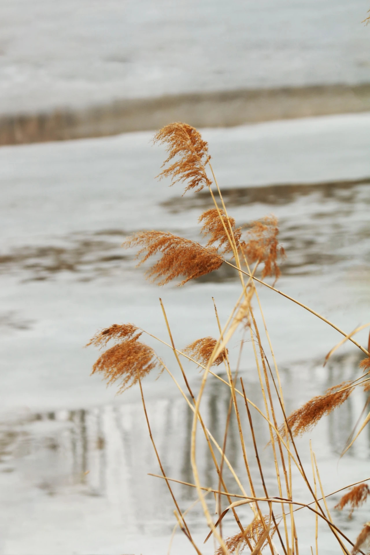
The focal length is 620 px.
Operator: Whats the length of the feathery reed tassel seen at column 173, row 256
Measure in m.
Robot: approximately 0.2 meters
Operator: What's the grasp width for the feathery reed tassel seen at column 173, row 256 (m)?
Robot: approximately 0.1 meters
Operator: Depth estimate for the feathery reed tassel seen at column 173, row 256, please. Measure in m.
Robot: approximately 1.3 meters
